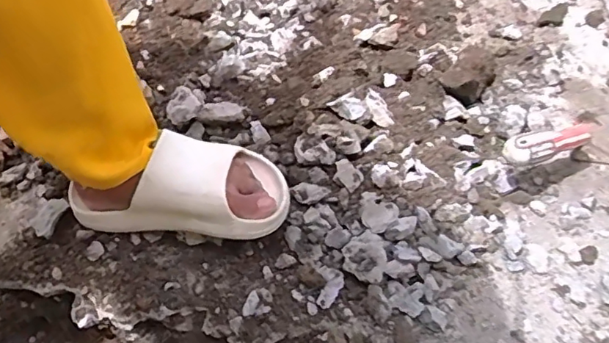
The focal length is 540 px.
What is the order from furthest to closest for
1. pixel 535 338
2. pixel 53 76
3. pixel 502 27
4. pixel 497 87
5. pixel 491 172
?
pixel 502 27 > pixel 497 87 > pixel 491 172 > pixel 535 338 > pixel 53 76

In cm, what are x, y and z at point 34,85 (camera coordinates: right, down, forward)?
(-22.9, -7.2, 44.0)

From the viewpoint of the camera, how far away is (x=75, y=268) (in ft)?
2.009

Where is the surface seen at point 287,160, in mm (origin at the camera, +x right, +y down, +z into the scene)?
(-21, -14, 661)

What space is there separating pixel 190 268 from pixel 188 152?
0.442 feet

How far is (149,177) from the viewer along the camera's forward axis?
1.875 ft

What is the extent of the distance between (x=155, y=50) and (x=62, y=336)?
1.276ft

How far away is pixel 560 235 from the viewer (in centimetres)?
61.1

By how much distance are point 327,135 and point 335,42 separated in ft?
0.700

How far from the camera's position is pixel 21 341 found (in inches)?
26.56

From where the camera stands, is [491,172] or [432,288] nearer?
[432,288]

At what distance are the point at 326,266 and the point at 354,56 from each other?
317 millimetres

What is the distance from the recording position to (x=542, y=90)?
2.429 feet

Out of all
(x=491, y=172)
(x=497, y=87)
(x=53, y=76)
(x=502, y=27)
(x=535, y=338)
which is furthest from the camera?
(x=502, y=27)

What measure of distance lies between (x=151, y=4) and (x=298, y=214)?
1.341ft

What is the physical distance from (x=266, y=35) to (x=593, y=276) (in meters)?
0.535

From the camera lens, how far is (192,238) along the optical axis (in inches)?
24.00

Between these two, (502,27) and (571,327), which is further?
(502,27)

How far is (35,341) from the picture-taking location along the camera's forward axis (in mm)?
660

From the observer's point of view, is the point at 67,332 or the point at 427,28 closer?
the point at 67,332

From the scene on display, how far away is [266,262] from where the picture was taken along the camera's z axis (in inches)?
24.01

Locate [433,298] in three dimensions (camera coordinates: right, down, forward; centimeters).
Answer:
(13.1, 13.0, 56.7)

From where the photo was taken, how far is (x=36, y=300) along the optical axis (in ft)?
2.095
